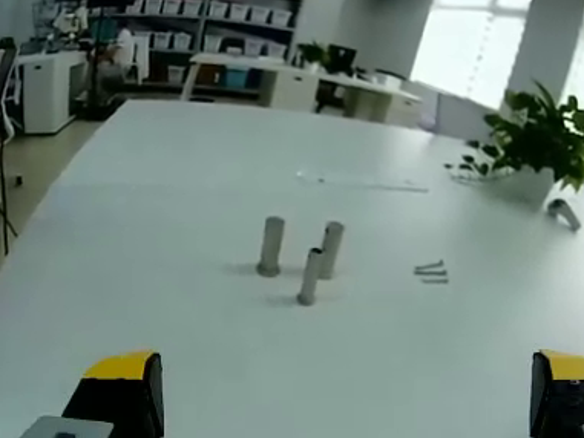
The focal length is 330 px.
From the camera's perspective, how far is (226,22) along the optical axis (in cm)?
414.9

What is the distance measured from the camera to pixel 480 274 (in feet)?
1.369

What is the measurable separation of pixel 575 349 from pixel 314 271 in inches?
14.56

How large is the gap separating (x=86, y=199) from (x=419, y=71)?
14.259 feet

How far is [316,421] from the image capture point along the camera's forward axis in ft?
0.702

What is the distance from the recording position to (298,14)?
167.88 inches

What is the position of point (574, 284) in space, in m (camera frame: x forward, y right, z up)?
(0.424, 0.511, -0.125)

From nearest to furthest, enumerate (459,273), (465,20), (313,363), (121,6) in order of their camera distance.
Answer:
(313,363), (459,273), (465,20), (121,6)

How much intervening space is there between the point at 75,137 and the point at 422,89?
3.939 metres

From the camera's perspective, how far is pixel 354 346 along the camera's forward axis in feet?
0.937

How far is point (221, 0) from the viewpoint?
3.977m

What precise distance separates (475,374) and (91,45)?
161.37 inches

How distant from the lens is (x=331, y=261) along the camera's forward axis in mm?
357

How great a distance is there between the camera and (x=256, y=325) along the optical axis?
0.292 m

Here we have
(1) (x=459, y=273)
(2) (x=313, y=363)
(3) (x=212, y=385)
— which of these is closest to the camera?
(3) (x=212, y=385)

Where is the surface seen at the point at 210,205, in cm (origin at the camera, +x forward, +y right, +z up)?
(46.1, -11.8, 1.8)

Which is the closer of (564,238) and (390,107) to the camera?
(564,238)

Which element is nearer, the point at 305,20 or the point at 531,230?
the point at 531,230

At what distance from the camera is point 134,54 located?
10.940 feet

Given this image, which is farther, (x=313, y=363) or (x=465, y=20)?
(x=465, y=20)

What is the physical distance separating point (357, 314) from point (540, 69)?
9.756 ft

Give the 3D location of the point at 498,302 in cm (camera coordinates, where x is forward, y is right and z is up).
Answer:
(36.4, 27.4, -11.5)

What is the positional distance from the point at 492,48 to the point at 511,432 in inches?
142.83
